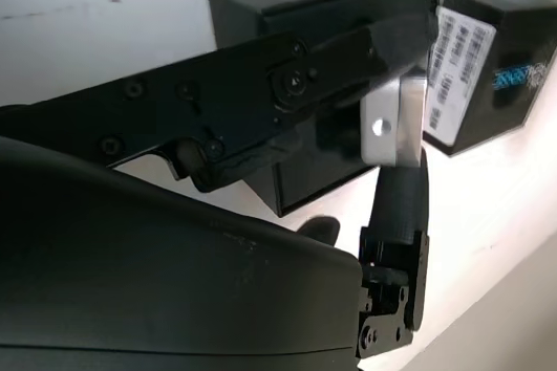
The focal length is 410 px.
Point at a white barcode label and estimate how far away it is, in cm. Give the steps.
Location: (465, 40)
Endpoints: (428, 132), (469, 16)
Size in pixels = sqrt((469 - 428)^2 + (132 - 16)^2) = 123 px
Physical size: about 7.3 cm
Distance = focal length * physical size / size in pixels = 410 * 7.3 / 123 = 24.3 cm
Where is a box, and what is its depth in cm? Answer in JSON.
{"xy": [499, 33], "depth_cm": 21.3}
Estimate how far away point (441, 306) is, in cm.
56.1
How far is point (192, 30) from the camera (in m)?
0.15
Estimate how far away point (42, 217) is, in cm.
4.9
